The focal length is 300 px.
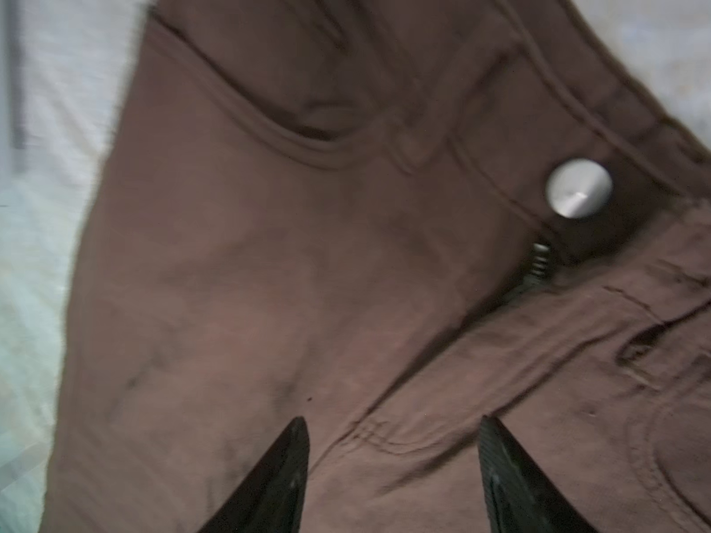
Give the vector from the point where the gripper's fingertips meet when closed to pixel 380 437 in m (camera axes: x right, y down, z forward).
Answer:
(0.005, 0.045, 0.082)

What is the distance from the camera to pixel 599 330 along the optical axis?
10.6cm

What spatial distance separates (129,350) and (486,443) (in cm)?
27.7

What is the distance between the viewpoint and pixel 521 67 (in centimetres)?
9.1

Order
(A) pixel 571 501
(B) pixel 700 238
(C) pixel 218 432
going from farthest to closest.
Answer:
1. (C) pixel 218 432
2. (A) pixel 571 501
3. (B) pixel 700 238

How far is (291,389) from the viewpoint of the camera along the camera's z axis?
0.195m

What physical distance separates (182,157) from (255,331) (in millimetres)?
99

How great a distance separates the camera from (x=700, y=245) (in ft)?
0.272

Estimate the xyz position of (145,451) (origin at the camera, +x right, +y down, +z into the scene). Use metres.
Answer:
(-0.193, 0.161, 0.308)

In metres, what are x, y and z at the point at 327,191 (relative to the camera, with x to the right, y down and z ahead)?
(-0.012, -0.033, 0.141)

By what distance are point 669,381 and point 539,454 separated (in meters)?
0.066

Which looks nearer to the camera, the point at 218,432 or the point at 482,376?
the point at 482,376

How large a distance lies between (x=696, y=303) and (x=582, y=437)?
0.236ft

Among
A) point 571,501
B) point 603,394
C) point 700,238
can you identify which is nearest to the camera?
point 700,238

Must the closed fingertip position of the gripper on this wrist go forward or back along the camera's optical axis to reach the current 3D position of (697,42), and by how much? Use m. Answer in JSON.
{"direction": "back", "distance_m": 0.020}

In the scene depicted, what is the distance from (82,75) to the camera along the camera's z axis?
0.603 ft

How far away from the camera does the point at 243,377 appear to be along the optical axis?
0.211 meters

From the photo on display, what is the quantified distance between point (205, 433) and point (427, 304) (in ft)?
0.715

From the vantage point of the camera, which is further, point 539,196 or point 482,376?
point 482,376

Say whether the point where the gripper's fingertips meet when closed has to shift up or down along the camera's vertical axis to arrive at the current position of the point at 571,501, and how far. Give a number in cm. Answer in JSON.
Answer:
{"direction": "down", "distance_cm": 6.1}

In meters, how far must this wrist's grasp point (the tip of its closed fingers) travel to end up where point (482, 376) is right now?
0.066

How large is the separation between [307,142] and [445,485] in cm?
18.8

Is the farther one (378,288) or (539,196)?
(378,288)

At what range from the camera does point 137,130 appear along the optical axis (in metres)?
0.180

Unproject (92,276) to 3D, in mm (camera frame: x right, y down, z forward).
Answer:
(-191, 7, 247)

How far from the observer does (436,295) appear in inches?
5.24

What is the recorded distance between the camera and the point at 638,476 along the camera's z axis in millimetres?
118
